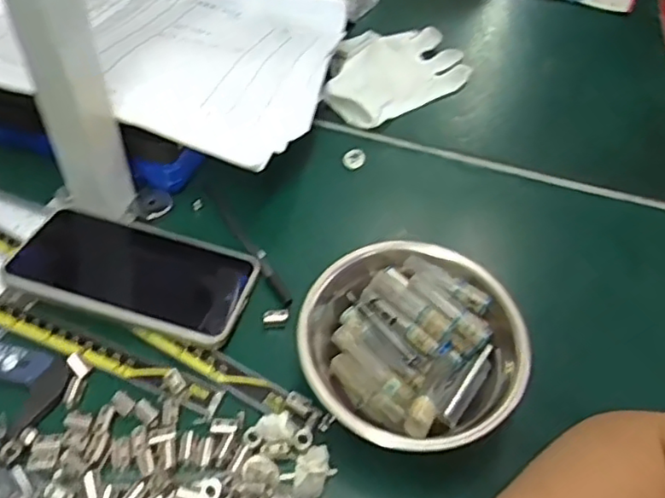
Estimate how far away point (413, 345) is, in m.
0.325
